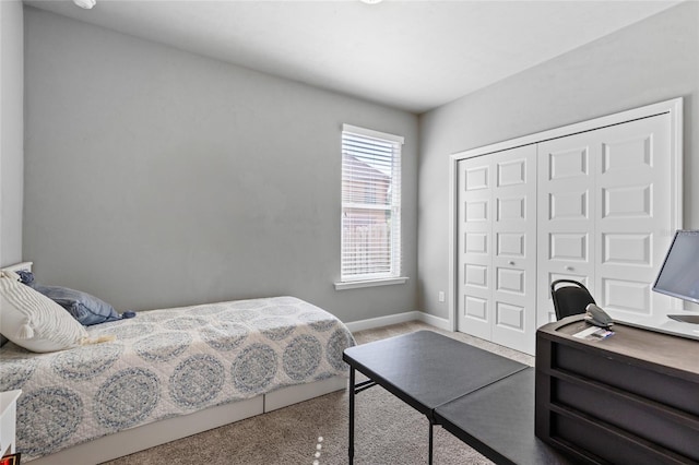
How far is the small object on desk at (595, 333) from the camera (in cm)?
84.1
